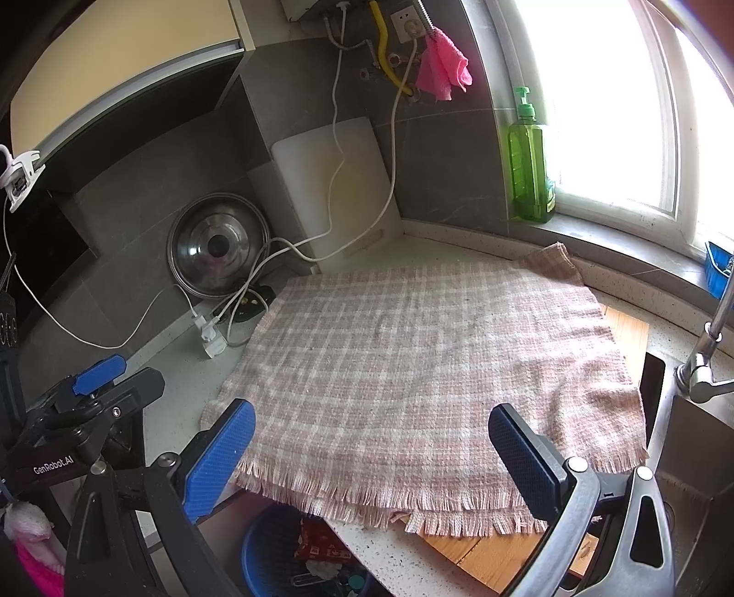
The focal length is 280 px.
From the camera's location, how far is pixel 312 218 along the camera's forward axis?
1.998 feet

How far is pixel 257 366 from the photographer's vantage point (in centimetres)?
48.8

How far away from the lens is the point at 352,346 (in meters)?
0.472

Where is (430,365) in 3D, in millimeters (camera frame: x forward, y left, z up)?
(390, -84, -66)

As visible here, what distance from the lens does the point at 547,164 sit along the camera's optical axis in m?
0.417

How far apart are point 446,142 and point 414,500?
633 millimetres

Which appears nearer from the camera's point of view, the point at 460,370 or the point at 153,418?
the point at 460,370

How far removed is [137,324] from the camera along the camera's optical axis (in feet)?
2.027

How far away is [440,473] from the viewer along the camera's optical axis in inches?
10.16

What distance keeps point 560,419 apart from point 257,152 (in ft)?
2.487

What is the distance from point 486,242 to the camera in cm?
58.4

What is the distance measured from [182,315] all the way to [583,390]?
3.077 feet

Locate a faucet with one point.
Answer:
[711, 349]

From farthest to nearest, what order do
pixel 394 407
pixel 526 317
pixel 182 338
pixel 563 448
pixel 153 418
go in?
pixel 182 338 → pixel 153 418 → pixel 526 317 → pixel 394 407 → pixel 563 448

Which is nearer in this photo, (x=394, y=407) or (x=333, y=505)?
(x=333, y=505)

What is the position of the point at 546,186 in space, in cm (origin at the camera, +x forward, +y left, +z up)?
(44.3, -35.3, 26.5)

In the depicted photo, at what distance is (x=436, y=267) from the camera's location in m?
0.575

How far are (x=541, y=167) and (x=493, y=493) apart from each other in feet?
1.843
